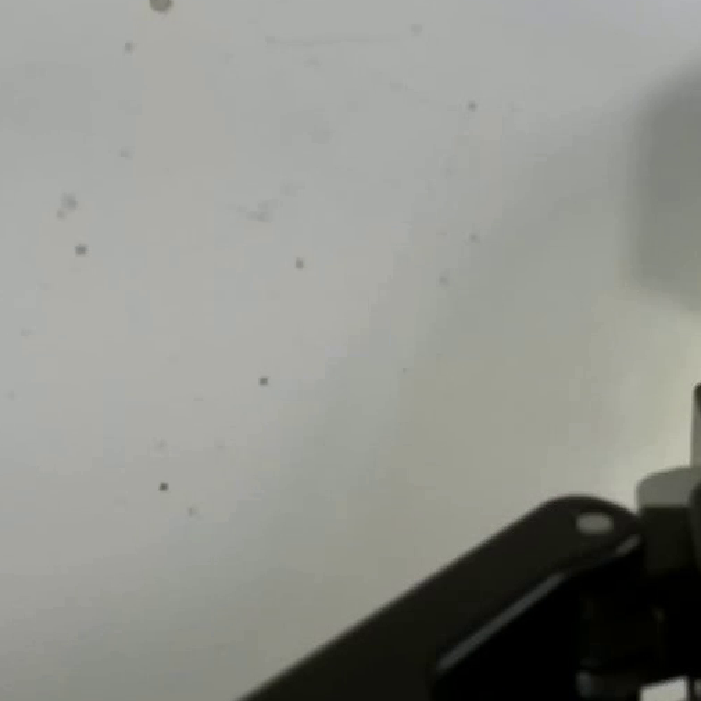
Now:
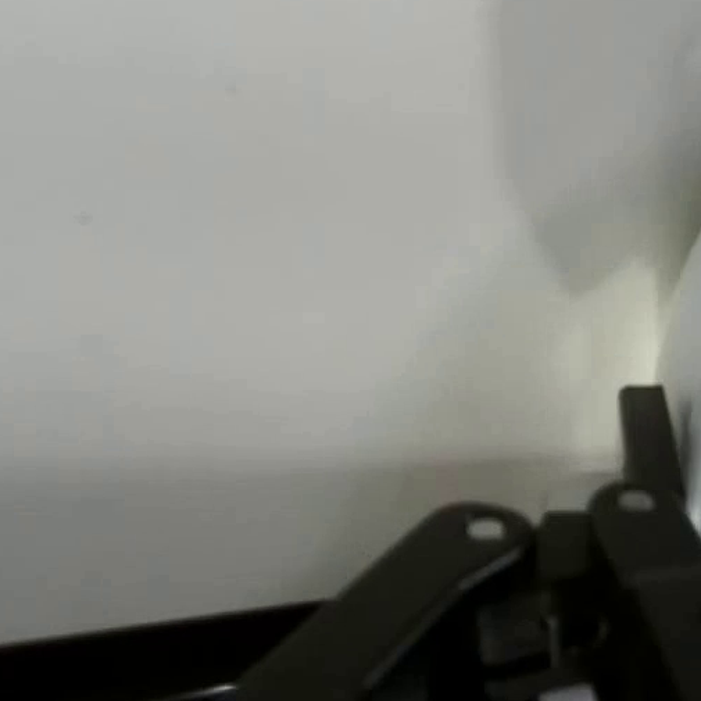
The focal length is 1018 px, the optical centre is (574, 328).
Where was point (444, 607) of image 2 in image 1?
on the gripper
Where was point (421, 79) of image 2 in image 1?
hidden
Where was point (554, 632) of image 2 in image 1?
on the gripper
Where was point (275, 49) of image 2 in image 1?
hidden
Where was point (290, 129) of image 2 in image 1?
hidden
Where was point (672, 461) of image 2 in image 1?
on the gripper
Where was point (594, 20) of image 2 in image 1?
out of view
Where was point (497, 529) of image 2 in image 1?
on the gripper
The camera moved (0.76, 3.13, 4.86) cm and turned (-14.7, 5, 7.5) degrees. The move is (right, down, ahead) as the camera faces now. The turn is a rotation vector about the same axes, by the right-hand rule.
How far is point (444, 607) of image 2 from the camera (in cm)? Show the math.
Match in image 1: it moves with the camera, so can't triangulate
Depth by eye ≈ 10.4 cm
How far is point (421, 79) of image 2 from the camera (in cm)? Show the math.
Match in image 1: hidden, so can't triangulate
Depth by eye ≈ 13.6 cm
